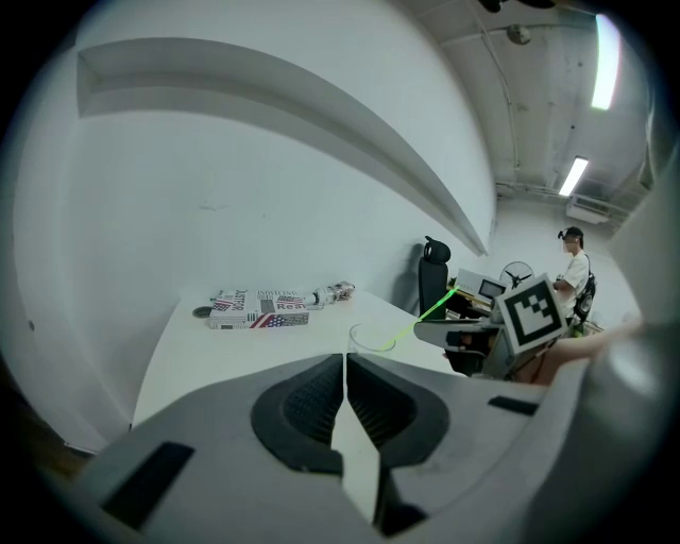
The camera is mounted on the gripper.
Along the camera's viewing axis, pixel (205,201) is 366 millimetres out.
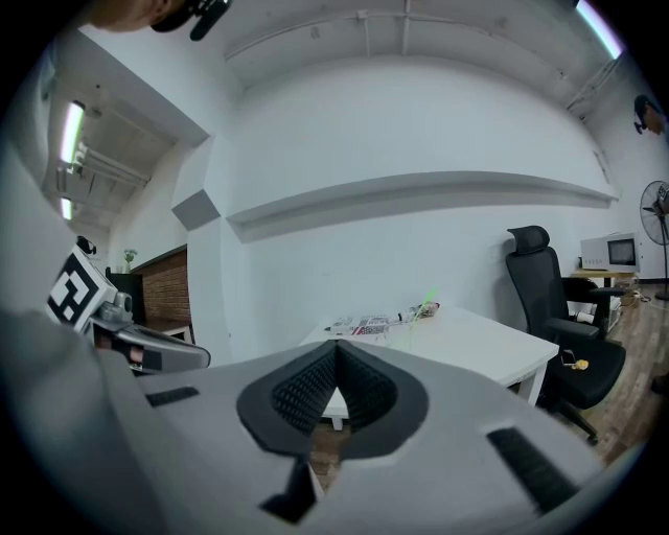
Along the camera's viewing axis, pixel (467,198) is 798 millimetres out.
